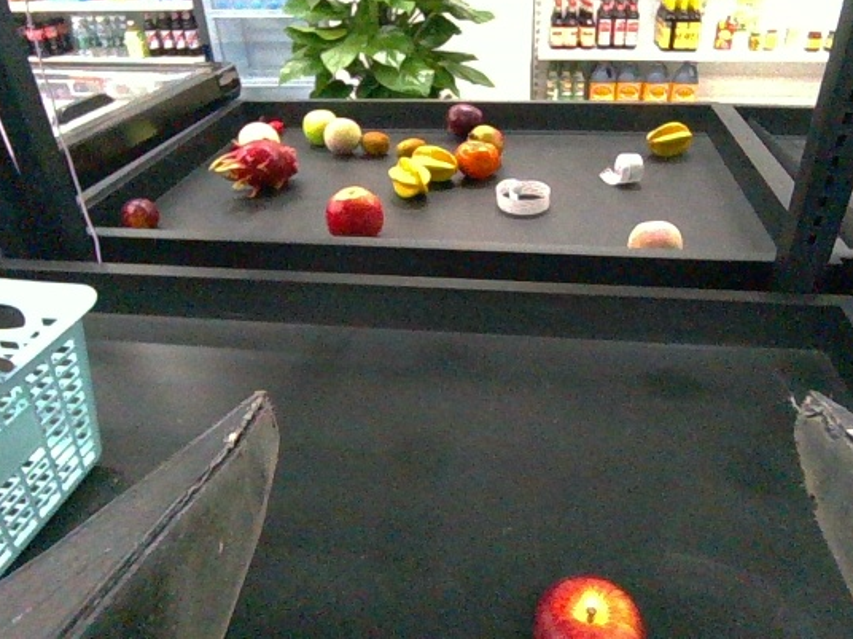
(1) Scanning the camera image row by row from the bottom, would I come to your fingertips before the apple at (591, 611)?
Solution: no
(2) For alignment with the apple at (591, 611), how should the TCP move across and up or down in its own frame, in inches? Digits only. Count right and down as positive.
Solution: [3.0, 14.3]
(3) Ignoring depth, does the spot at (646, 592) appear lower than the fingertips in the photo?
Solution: yes
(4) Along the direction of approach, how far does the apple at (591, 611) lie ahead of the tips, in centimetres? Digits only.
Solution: 18.6
